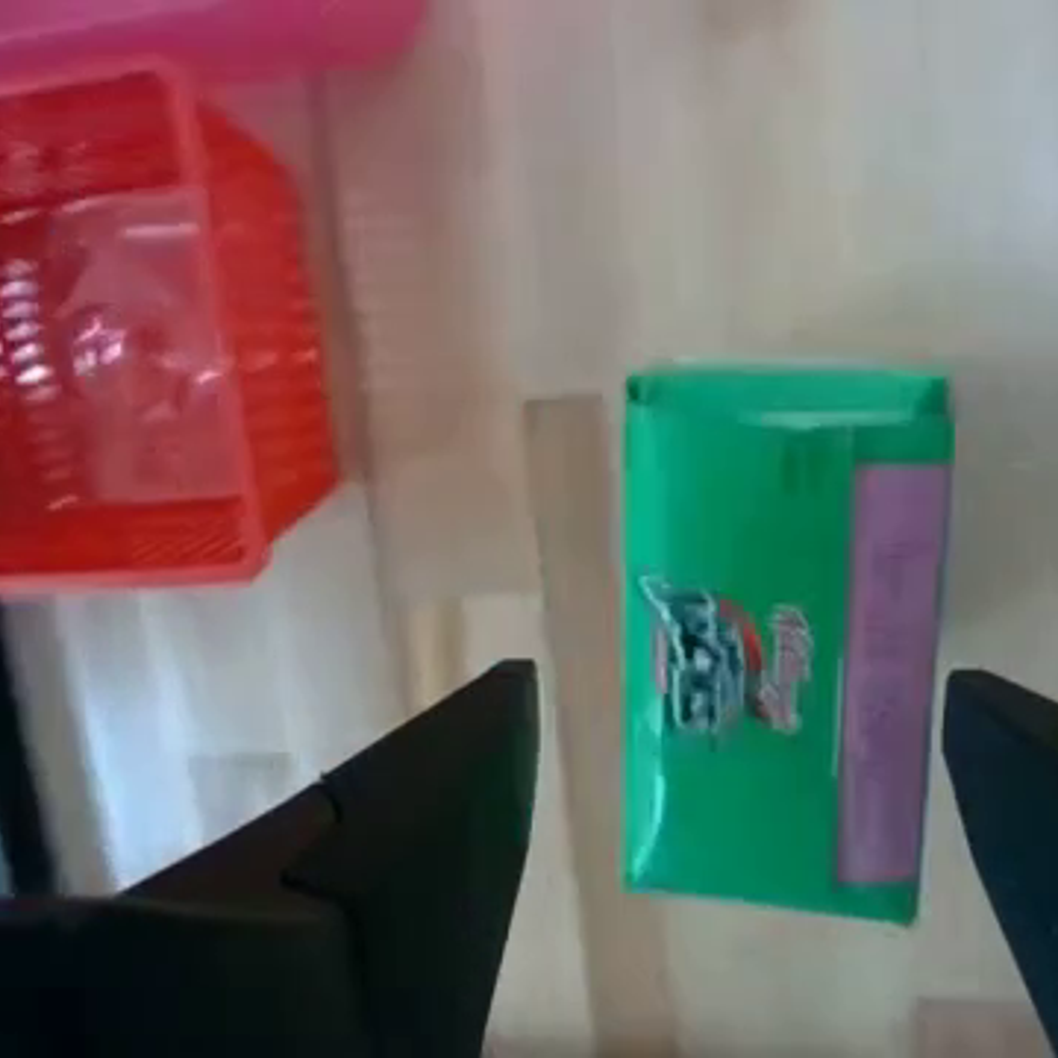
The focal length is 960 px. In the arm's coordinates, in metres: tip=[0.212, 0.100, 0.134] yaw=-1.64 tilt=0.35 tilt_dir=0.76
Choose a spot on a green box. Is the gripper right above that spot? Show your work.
Green box: pixel (780, 630)
Going straight down, the gripper lands at: (761, 680)
Gap right in the picture ≈ 0.003 m
Gap up in the picture ≈ 0.006 m
Picture right, in the arm's axes = (cos(yaw), sin(yaw)) = (cos(-1.64), sin(-1.64)) = (-0.069, -0.998)
Picture up, in the arm's axes = (-sin(yaw), cos(yaw)) = (0.998, -0.069)
Move = gap right × picture right + gap up × picture up = 0.003 × (-0.069, -0.998) + 0.006 × (0.998, -0.069) = (0.006, -0.003) m
New position = tip + move = (0.212, 0.100) + (0.006, -0.003) = (0.218, 0.097) m
Length of the move = √(0.006² + (-0.003)²) = 0.007 m
Lined up (within 0.02 m)? 0.007 < 0.02, so yes
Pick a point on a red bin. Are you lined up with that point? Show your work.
Red bin: pixel (19, 324)
Going straight down, the gripper lands at: (761, 680)
Gap right in the picture ≈ -0.236 m
Gap up in the picture ≈ 0.063 m
Picture right, in the arm's axes = (cos(yaw), sin(yaw)) = (cos(-1.64), sin(-1.64)) = (-0.069, -0.998)
Picture up, in the arm's axes = (-sin(yaw), cos(yaw)) = (0.998, -0.069)
Move = gap right × picture right + gap up × picture up = -0.236 × (-0.069, -0.998) + 0.063 × (0.998, -0.069) = (0.079, 0.231) m
New position = tip + move = (0.212, 0.100) + (0.079, 0.231) = (0.291, 0.331) m
Length of the move = √(0.079² + 0.231²) = 0.244 m
Lined up (within 0.02 m)? 0.244 ≥ 0.02, so no
